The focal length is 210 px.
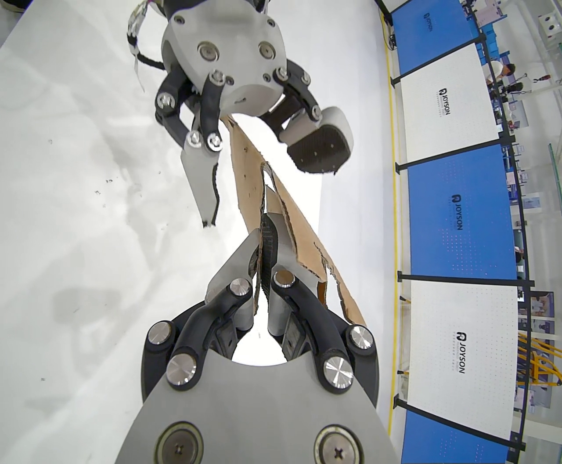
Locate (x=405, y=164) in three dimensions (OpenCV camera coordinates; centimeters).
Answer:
(176.4, -76.8, 257.3)

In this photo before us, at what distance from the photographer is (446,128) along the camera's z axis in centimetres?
230.4

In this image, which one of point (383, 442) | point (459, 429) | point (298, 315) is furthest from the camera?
point (459, 429)

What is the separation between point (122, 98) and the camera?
286 millimetres

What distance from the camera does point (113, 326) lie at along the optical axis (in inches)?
10.15

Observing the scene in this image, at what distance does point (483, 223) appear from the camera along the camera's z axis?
75.84 inches

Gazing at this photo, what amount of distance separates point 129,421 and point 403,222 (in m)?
2.939

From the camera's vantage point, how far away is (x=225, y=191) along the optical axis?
371 millimetres

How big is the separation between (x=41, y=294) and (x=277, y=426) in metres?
0.305

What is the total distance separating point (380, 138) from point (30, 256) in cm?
288.5

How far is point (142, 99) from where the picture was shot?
30.2cm

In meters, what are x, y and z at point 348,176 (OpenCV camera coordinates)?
(0.736, -0.445, 1.891)

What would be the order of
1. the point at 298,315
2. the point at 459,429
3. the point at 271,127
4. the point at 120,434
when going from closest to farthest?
the point at 298,315 → the point at 271,127 → the point at 120,434 → the point at 459,429

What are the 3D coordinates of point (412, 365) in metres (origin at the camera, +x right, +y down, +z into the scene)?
(1.712, 1.644, 2.305)

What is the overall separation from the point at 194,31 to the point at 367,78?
2997mm

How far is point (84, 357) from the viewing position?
0.776ft

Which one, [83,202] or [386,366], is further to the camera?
[386,366]

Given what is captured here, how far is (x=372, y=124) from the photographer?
229.0cm

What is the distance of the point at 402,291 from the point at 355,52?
282.6 centimetres

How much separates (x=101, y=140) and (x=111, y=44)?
0.151 metres

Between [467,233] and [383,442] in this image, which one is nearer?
[383,442]

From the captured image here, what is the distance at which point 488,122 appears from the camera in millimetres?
1979

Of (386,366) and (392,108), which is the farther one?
(392,108)
